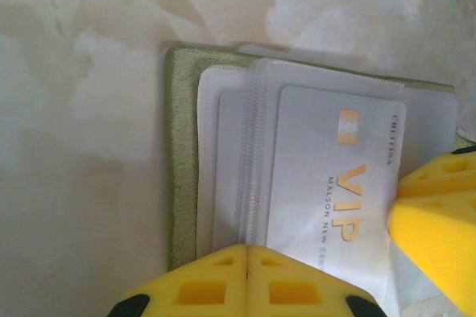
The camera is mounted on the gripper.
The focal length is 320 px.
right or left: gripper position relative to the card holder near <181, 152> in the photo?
right
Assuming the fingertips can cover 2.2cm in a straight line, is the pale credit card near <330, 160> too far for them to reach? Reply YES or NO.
YES.
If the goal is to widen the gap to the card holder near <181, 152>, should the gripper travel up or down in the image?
down
